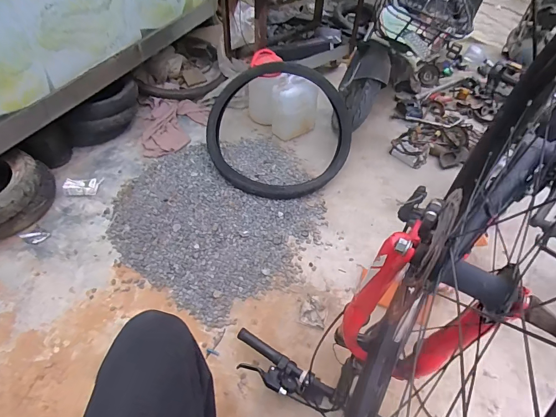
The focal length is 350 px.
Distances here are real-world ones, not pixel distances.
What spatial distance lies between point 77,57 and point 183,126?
481 millimetres

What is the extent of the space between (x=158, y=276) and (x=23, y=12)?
33.47 inches

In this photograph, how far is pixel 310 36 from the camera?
1856mm

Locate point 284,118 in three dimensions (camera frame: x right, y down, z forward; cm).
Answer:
(2.6, -37.8, 147.2)

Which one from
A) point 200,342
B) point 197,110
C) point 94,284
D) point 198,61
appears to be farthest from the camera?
point 198,61

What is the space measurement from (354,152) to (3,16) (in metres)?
1.213

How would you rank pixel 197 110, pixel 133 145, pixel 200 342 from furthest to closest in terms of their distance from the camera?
pixel 197 110 → pixel 133 145 → pixel 200 342

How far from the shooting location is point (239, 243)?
1.177 metres

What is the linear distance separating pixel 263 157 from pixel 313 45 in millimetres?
757

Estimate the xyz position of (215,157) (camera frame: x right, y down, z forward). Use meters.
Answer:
(-0.240, -0.196, 1.356)

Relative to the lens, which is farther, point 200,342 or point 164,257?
point 164,257

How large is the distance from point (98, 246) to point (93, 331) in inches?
11.55

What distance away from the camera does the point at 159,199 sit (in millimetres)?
1263

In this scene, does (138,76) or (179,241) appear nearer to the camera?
(179,241)

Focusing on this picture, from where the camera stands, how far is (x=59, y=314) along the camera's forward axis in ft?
3.203

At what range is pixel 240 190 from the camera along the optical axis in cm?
132.3

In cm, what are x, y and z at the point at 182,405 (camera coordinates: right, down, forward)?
(-12.6, 25.8, 46.1)

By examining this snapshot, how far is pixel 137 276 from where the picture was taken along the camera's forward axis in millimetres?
1084

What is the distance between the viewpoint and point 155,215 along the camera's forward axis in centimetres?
121.3

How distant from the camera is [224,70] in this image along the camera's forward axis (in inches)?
69.71

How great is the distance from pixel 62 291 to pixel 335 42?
1648mm

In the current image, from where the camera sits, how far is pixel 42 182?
1.150m

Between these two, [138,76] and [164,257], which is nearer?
[164,257]
